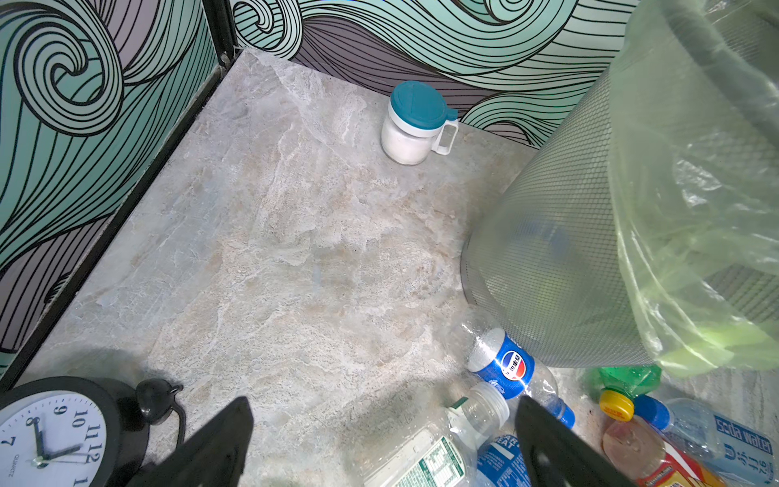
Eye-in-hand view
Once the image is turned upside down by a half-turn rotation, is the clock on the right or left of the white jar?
right
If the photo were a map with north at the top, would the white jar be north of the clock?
yes
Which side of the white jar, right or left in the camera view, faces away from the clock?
right
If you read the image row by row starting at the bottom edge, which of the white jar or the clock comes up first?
the clock
